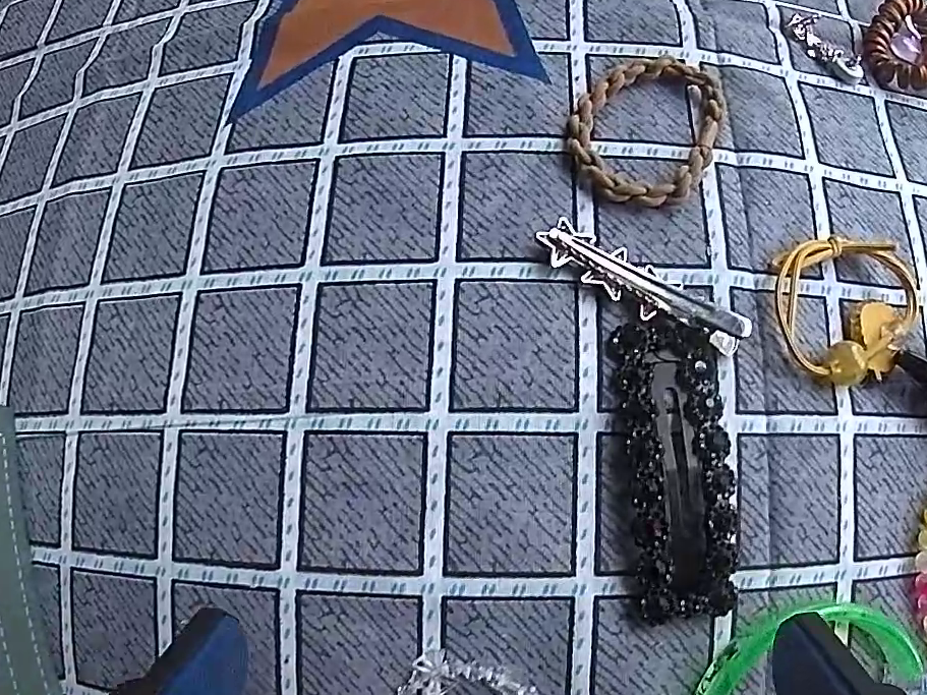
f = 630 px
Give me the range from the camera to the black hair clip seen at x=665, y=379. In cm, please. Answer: 17.0 centimetres.
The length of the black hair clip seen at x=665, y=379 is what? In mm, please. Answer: 82 millimetres.
